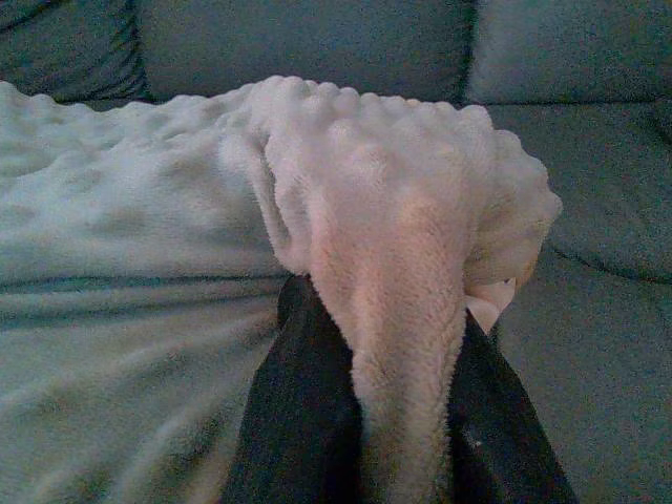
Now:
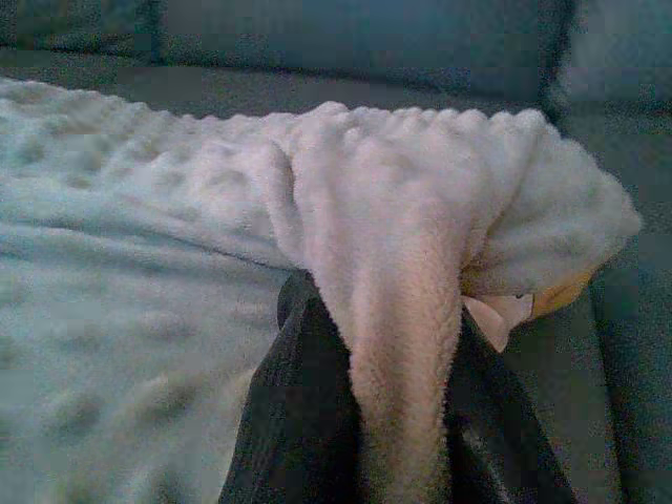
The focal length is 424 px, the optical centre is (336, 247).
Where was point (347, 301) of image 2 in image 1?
moved
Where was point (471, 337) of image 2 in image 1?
on the gripper
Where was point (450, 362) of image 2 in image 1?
on the gripper
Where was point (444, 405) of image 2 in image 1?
on the gripper
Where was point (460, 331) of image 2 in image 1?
on the gripper
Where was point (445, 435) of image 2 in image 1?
on the gripper
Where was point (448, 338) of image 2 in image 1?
on the gripper
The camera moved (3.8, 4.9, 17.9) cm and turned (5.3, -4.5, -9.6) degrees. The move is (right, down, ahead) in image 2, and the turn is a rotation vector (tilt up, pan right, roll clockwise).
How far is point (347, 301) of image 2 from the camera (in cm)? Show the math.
Match in image 1: it moved, so can't triangulate
Estimated depth ≈ 6.8 cm
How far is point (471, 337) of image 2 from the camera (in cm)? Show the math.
Match in image 1: it moves with the camera, so can't triangulate
Estimated depth ≈ 6.6 cm
